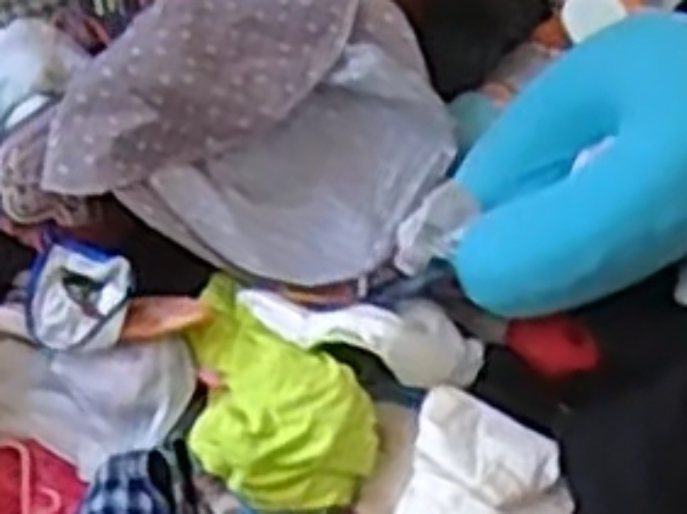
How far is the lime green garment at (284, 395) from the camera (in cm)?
123.4
